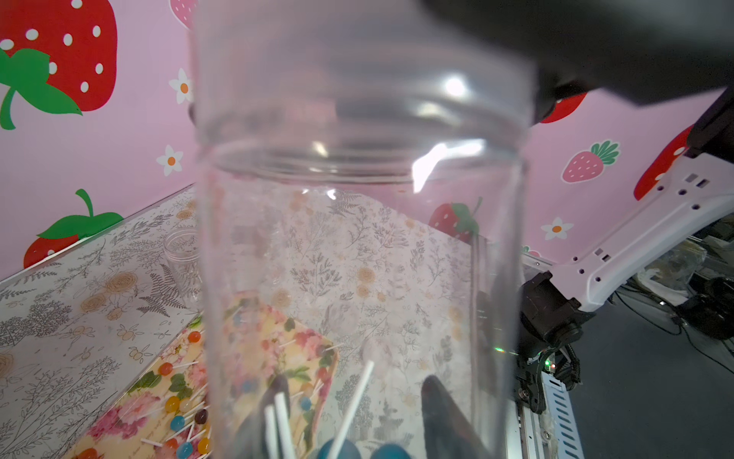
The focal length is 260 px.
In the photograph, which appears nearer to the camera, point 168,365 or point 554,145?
point 168,365

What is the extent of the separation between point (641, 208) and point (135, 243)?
30.30 inches

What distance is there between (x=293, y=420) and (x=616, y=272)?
418mm

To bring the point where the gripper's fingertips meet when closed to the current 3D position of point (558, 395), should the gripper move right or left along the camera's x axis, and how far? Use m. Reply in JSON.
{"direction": "right", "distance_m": 0.320}

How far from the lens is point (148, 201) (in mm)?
543

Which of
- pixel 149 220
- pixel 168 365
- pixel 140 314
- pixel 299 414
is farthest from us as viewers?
pixel 149 220

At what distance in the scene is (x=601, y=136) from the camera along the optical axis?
1.662 ft

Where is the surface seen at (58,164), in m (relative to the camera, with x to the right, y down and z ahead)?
(-0.458, -0.107, 0.391)

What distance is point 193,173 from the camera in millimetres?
625

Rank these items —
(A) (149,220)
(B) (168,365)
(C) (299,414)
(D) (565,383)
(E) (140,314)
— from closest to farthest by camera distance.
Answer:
(C) (299,414)
(B) (168,365)
(E) (140,314)
(D) (565,383)
(A) (149,220)

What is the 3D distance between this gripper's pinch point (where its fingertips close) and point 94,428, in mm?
376

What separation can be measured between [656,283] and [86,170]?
1.240m

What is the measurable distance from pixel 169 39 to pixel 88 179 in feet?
0.931

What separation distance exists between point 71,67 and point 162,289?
33.4cm

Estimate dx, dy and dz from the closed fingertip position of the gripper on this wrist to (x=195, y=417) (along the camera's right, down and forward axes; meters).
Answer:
(-0.190, 0.146, 0.205)

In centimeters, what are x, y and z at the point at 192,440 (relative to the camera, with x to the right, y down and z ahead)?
(-18.6, 21.3, 28.8)

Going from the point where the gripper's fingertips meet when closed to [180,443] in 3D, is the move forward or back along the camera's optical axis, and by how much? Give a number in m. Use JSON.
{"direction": "forward", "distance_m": 0.189}

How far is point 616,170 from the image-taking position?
0.531m

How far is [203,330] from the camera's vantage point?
0.382 metres

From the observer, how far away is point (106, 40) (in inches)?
16.01

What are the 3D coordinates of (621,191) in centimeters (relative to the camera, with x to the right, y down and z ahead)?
(56.6, -9.5, 55.0)

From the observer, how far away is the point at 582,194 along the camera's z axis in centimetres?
57.5

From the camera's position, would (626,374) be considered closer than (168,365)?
No

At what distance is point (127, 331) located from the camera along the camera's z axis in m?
0.363

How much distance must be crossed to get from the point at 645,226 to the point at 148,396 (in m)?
0.620

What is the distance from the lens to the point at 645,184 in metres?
0.531

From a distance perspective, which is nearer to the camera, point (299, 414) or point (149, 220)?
point (299, 414)
